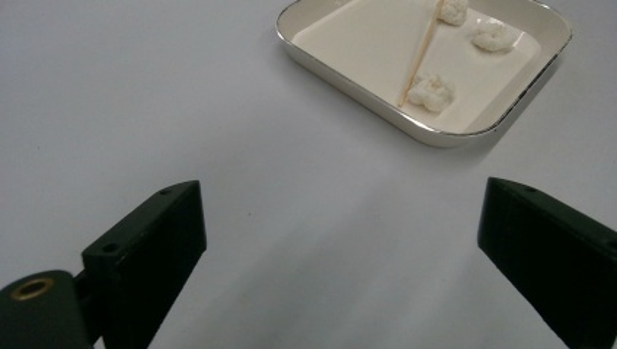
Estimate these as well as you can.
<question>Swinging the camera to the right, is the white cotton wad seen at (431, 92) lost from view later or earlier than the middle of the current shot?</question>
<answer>Later.</answer>
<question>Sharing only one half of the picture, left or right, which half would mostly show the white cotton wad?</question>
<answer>Right.</answer>
